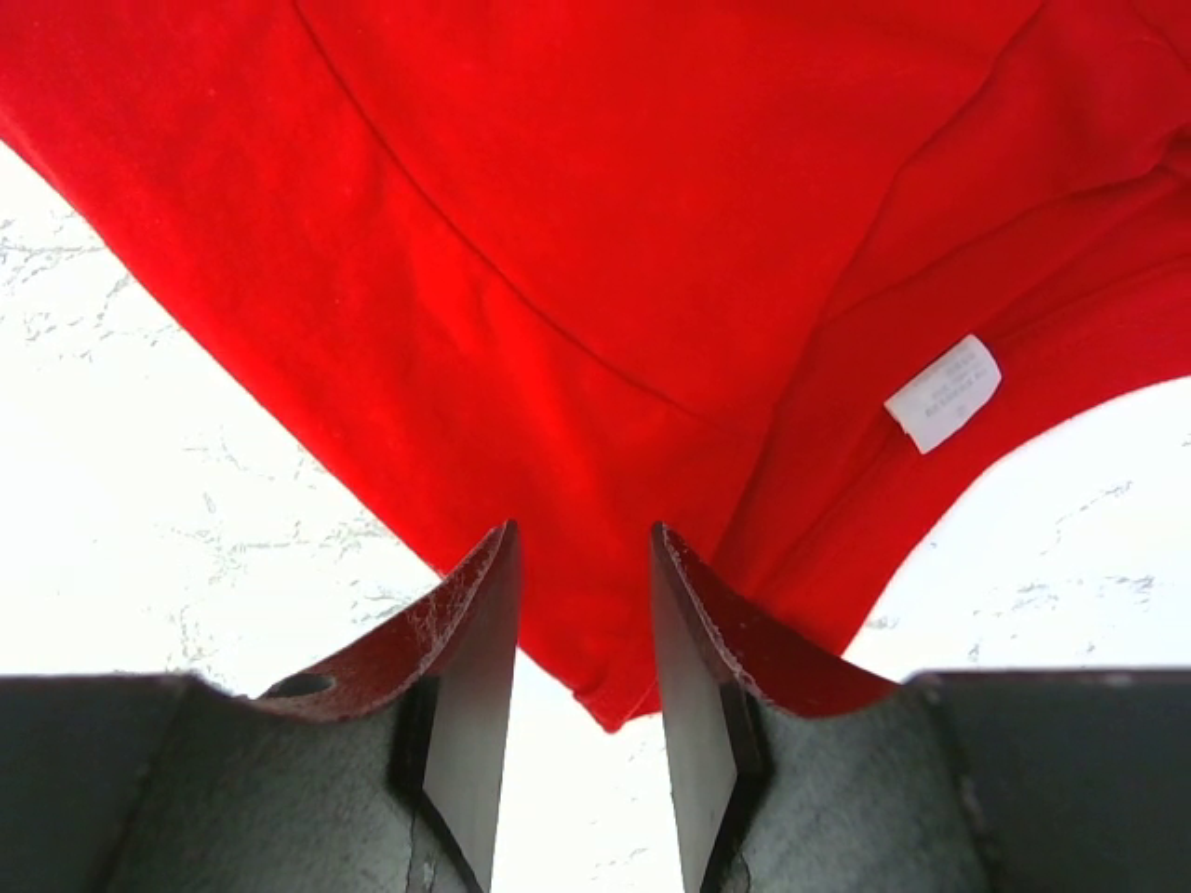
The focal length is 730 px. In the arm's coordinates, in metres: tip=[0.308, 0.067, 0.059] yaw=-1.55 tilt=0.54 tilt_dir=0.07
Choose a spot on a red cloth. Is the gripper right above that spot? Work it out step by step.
Red cloth: pixel (588, 270)
Spot straight below the gripper: (588, 484)
Error right in the image ≈ 0.001 m
Error up in the image ≈ 0.052 m
Image right, in the arm's axes = (cos(yaw), sin(yaw)) = (cos(-1.55), sin(-1.55)) = (0.021, -1.000)
Image up, in the arm's axes = (-sin(yaw), cos(yaw)) = (1.000, 0.021)
Move = error right × image right + error up × image up = 0.001 × (0.021, -1.000) + 0.052 × (1.000, 0.021) = (0.052, 0.000) m
Target = tip + move = (0.308, 0.067) + (0.052, 0.000) = (0.360, 0.067) m
Length of the move = √(0.052² + 0.000²) = 0.052 m
Lined up (within 0.02 m)? 0.052 ≥ 0.02, so no
